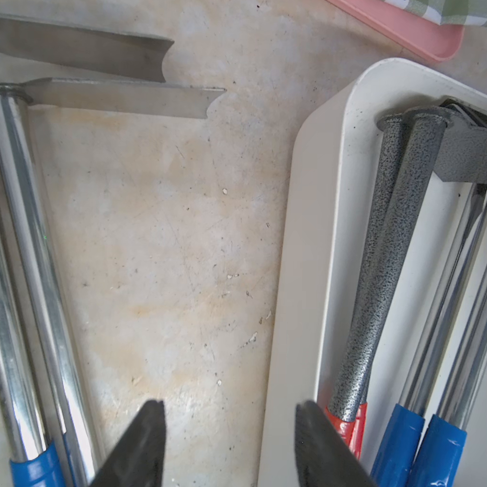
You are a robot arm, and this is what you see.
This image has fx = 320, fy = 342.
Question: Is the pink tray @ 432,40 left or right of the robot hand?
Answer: right

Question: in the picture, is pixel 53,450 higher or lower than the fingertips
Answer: lower

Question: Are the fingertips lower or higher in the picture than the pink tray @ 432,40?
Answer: lower

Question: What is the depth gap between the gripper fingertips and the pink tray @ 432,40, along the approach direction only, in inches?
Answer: 12.0 in

